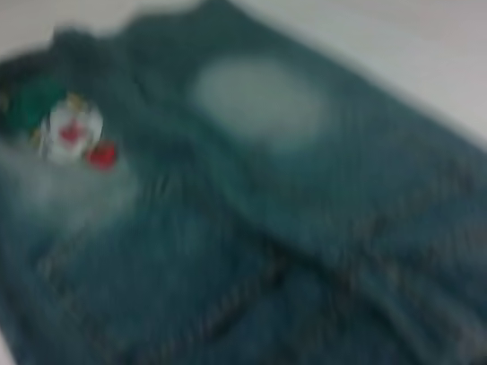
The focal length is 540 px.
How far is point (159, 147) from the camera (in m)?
0.415
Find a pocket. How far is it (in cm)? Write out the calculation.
Location: (155, 282)
Endpoints: (76, 329), (239, 227)
Apparent span = √((239 − 76)² + (329 − 227)²) = 192 px
Physical span ≈ 11.9 cm
Depth = focal length × physical span ÷ apparent span = 540 × 11.9 ÷ 192 = 33.5 cm
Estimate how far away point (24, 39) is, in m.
0.615
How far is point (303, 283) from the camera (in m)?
0.323
